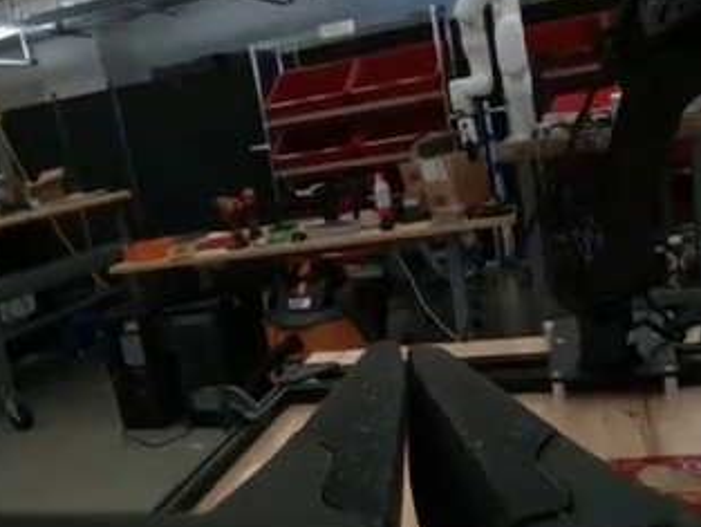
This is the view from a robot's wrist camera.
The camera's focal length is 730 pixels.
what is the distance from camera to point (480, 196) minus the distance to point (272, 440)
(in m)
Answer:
The difference in camera distance, point (480, 196) minus point (272, 440), is 2.45 m.
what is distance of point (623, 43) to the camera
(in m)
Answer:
From where the picture was taken, point (623, 43) is about 0.54 m away.
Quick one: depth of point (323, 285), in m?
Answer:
The distance between the lens and point (323, 285) is 3.56 m.
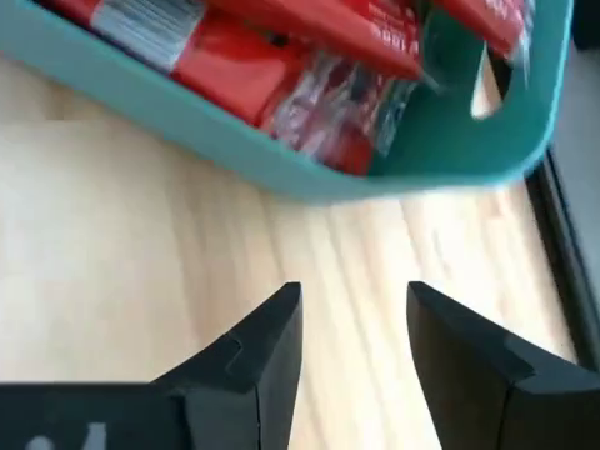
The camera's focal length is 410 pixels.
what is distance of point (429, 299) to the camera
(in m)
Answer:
From where the picture was taken, point (429, 299) is about 0.09 m away.
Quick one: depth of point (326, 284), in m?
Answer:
The distance between the lens and point (326, 284) is 0.23 m.
